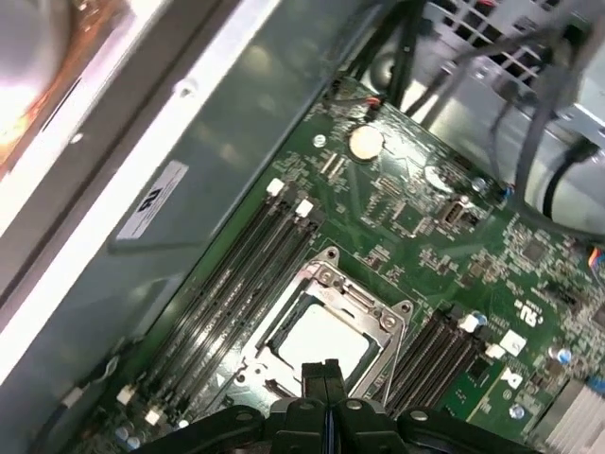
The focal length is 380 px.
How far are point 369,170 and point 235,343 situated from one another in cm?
13.3

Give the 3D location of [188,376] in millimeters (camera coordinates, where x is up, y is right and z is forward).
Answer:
(-89, -68, 227)

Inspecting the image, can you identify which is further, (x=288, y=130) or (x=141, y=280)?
(x=288, y=130)

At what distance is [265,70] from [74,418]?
20.4 cm

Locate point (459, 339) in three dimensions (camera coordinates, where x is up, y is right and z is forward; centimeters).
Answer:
(-6.4, 9.5, 22.2)

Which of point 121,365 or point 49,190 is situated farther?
point 121,365

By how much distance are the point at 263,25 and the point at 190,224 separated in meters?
0.11

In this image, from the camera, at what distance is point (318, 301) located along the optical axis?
0.22m

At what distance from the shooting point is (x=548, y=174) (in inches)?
9.50

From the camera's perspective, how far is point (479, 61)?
238 mm

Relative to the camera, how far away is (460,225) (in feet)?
0.75

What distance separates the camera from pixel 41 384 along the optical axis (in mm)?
142

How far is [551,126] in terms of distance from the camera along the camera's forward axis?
0.24 metres

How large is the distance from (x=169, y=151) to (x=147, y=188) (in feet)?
0.03

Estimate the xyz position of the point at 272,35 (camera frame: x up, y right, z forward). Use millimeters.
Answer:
(63, -9, 121)

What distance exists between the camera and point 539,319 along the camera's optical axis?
8.96 inches

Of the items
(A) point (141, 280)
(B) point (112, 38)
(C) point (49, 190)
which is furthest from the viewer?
(B) point (112, 38)

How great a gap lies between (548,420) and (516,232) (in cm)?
11.4

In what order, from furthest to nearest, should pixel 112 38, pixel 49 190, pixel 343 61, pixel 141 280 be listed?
pixel 112 38 > pixel 343 61 > pixel 141 280 > pixel 49 190

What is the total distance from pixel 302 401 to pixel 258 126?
0.12m

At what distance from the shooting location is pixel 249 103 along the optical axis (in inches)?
5.56

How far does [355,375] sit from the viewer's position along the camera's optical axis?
8.83 inches

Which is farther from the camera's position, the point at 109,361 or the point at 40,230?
the point at 109,361
